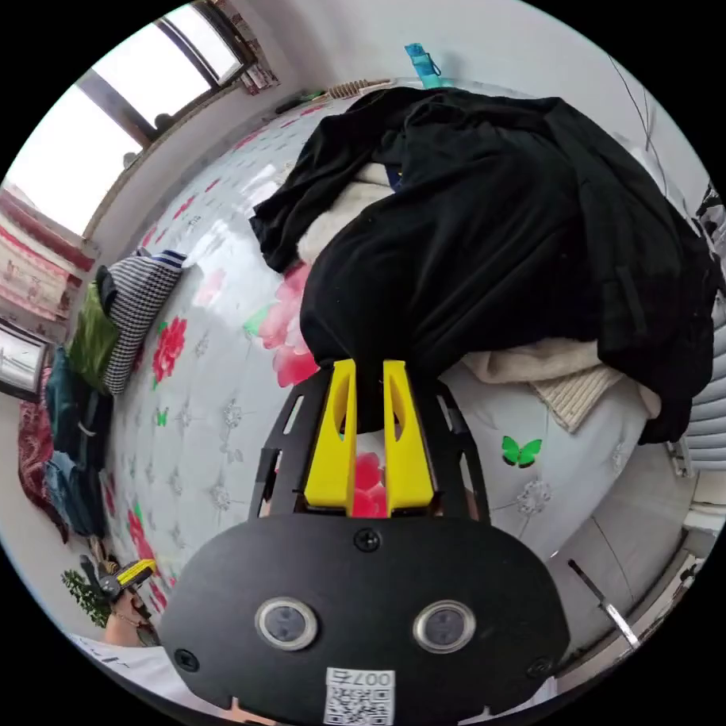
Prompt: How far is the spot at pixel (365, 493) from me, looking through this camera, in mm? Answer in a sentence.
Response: The camera is separated from the spot at pixel (365, 493) by 224 millimetres.

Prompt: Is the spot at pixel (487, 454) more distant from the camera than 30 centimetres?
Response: no

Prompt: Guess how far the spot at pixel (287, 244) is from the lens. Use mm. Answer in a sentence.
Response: Looking through the camera, the spot at pixel (287, 244) is about 345 millimetres away.

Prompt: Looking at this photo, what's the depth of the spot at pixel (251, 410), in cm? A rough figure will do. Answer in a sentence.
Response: From the lens, the spot at pixel (251, 410) is about 30 centimetres away.

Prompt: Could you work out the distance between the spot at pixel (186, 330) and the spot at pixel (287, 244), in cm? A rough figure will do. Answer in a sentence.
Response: The spot at pixel (287, 244) lies at a distance from the spot at pixel (186, 330) of about 30 centimetres.

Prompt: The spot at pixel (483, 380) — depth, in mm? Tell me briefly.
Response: The spot at pixel (483, 380) sits 211 millimetres from the camera.

